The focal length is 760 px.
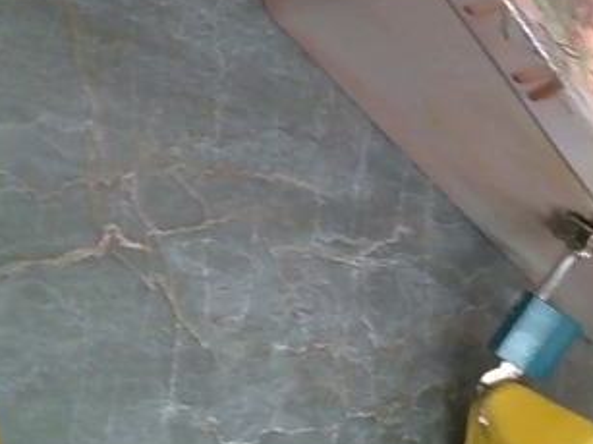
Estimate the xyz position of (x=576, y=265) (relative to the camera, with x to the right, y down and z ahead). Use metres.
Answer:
(0.103, 0.016, 0.275)

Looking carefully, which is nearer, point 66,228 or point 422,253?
point 66,228

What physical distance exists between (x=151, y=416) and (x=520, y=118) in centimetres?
13.2

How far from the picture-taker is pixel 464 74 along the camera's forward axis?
0.202 metres

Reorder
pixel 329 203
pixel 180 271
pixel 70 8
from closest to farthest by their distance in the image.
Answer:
pixel 70 8
pixel 180 271
pixel 329 203

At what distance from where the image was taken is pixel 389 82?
0.227m

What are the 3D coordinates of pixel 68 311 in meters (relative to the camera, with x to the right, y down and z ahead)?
(-0.059, 0.023, 0.203)

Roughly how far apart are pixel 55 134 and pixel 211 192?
0.048 meters

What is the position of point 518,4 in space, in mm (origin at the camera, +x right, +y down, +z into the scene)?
(52, -51, 171)

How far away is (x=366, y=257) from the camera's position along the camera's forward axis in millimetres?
262

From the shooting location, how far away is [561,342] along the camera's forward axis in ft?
0.844

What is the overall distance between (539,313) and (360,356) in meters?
0.062

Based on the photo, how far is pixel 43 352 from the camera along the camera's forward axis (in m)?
0.200

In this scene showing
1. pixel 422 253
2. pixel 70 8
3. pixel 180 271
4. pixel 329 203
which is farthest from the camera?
pixel 422 253

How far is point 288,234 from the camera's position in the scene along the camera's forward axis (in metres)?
0.242

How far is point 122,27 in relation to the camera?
8.09 inches

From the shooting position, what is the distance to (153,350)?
0.218 m

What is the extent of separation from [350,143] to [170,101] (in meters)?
0.067

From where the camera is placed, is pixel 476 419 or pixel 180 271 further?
pixel 476 419

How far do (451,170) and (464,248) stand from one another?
0.043 m

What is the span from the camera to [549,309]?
25.4 centimetres

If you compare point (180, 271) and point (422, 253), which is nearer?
point (180, 271)

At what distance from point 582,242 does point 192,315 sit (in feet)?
0.410
